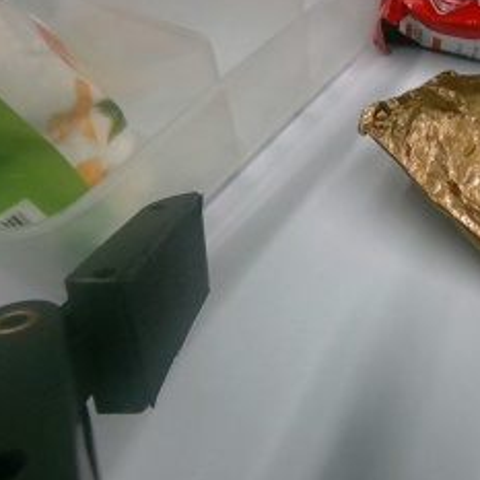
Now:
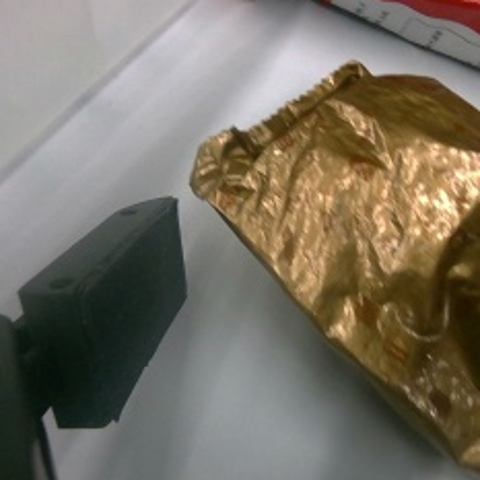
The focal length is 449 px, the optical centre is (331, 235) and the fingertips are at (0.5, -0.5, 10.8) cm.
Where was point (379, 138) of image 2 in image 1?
[459, 100]
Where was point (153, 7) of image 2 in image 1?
[333, 62]
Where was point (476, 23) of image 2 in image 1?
out of view
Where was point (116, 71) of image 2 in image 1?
[313, 98]
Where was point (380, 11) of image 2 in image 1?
[473, 47]
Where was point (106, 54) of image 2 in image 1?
[311, 88]
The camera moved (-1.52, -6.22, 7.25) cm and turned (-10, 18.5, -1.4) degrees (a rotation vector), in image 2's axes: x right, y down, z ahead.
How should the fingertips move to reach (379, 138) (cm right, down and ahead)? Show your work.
Match in image 1: (459, 100)
Lens distortion: small
Without the rotation = (459, 100) rotated by (10, -18.5, 1.4) degrees = (318, 18)
Disparity in y = 18 - 138 = -120 px
Pixels from centre = 18 - 235 = -217 px
Depth = (focal length × move down - pixels from centre × move ahead) / disparity = (449 × (-6.22) - (-217) × 7.25) / (-120) = (-2792.78 - (-1573.25)) / (-120) = -1219.53 / (-120) = 10.2 cm
Right of the camera = (x - centre x) × depth / focal length = (379 - 331) × 10.2 / 449 = 1.1 cm
Down from the camera = (y - centre y) × depth / focal length = (138 - 235) × 10.2 / 449 = -2.2 cm
From the fingertips = (right, down, depth) - fingertips = (1.1, -2.2, 10.2) - (0.5, -0.5, 10.8) = (0.6, -1.7, -0.6) cm
Would closing now pinch that exact spot? no
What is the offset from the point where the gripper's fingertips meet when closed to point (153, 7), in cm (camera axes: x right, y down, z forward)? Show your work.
Match in image 1: (333, 62)
Lens distortion: small
Without the rotation = (333, 62) rotated by (10, -18.5, 1.4) degrees = (182, -51)
Disparity in y = -51 - 7 = -58 px
Pixels from centre = -51 - 235 = -286 px
Depth = (focal length × move down - pixels from centre × move ahead) / disparity = (449 × (-6.22) - (-286) × 7.25) / (-58) = (-2792.78 - (-2073.5)) / (-58) = -719.28 / (-58) = 12.4 cm
Right of the camera = (x - centre x) × depth / focal length = (153 - 331) × 12.4 / 449 = -4.9 cm
Down from the camera = (y - centre y) × depth / focal length = (7 - 235) × 12.4 / 449 = -6.3 cm
From the fingertips = (right, down, depth) - fingertips = (-4.9, -6.3, 12.4) - (0.5, -0.5, 10.8) = (-5.4, -5.8, 1.6) cm
Would closing now pinch that exact spot? no
